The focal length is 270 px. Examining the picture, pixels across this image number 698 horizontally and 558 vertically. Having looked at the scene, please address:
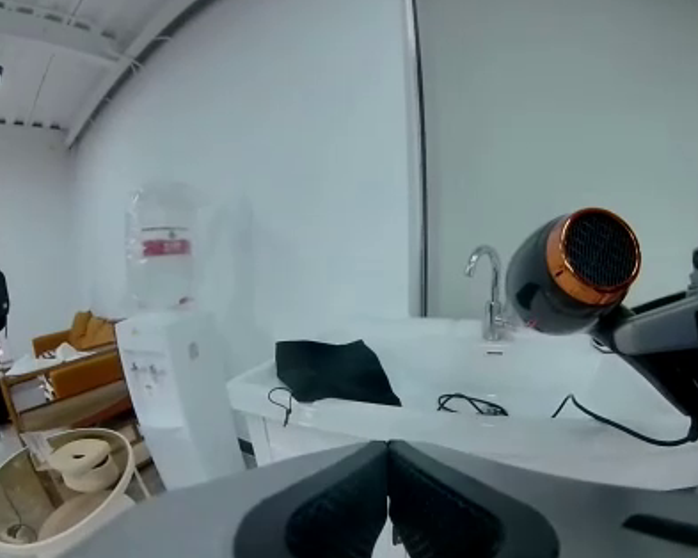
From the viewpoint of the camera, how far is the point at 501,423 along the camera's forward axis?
0.29m

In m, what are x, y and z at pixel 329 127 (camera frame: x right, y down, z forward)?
(-0.079, -0.546, 0.919)

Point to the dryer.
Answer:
(571, 269)

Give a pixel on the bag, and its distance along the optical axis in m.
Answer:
[333, 372], 0.490 m

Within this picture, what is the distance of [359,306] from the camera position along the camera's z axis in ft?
2.95

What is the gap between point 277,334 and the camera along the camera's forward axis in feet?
3.53

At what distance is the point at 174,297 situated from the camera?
961mm

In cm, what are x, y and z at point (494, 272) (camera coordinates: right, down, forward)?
(38.4, -2.3, 64.9)

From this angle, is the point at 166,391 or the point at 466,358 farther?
the point at 166,391

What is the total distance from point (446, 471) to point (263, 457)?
57.8 centimetres

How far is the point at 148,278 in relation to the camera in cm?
88.5

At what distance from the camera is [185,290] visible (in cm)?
100.3

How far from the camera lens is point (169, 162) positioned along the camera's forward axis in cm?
140.7

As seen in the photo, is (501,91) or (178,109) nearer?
(501,91)

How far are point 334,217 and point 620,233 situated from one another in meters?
0.86

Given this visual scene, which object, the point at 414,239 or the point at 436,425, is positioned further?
the point at 414,239

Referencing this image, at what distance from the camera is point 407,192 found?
806 mm

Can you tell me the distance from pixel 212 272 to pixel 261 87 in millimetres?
864

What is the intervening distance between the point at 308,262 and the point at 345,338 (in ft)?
1.05
